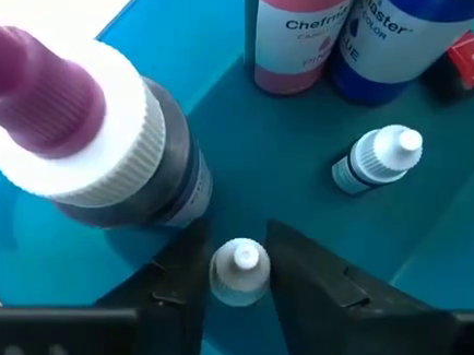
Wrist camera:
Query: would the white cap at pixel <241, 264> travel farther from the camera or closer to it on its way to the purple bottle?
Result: closer
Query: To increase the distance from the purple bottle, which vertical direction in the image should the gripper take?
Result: down
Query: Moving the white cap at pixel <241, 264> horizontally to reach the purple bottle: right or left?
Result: left
